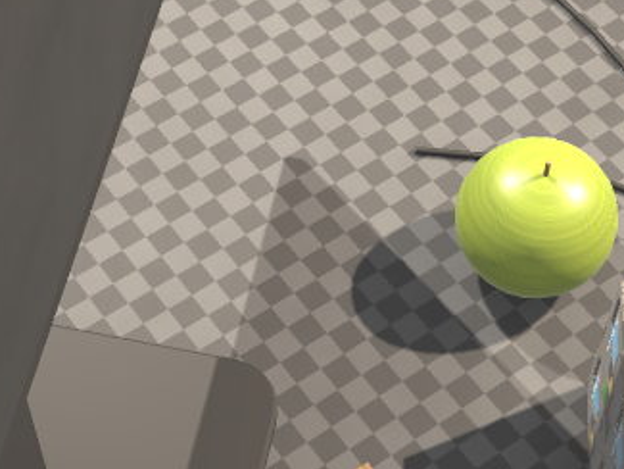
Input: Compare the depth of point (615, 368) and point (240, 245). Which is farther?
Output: point (240, 245)
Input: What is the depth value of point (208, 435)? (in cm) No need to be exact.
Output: 75
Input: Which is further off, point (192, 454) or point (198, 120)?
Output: point (198, 120)
